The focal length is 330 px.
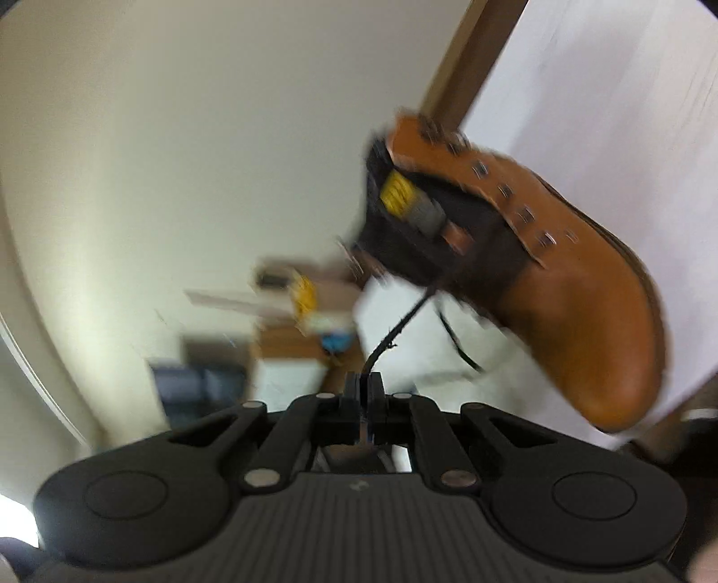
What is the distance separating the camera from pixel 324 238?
1.853m

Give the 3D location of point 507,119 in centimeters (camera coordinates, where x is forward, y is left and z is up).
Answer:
(27.8, -14.7, 19.3)

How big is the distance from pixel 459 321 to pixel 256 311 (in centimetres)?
195.9

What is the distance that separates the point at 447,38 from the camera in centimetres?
108.9

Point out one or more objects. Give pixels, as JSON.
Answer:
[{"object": "boot", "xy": [560, 268]}]

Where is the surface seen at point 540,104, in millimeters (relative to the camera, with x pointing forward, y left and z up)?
(239, -167, 193)

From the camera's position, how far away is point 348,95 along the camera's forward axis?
4.117 ft

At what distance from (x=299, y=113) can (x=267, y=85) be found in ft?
0.667

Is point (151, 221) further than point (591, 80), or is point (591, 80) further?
point (151, 221)

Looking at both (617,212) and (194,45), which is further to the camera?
(194,45)

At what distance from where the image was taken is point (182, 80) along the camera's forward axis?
3.198ft

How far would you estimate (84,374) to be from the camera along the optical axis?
6.870 ft

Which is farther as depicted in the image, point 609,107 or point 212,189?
point 212,189

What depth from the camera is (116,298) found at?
169.9 cm

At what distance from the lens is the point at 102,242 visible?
4.541 feet

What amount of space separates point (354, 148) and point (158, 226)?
1081 millimetres

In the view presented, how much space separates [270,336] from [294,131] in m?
1.449

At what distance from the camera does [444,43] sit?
1109mm
